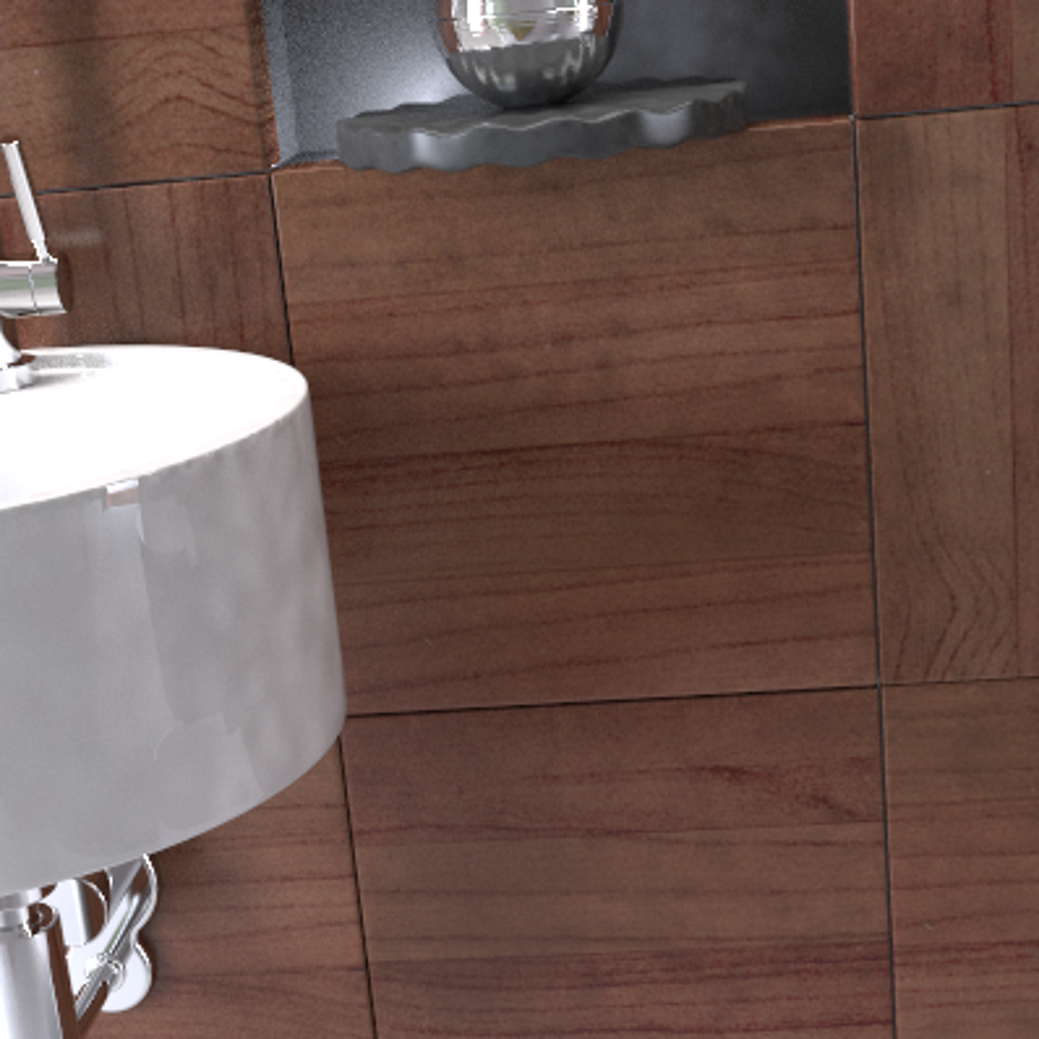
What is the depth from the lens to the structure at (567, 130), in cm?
124.3
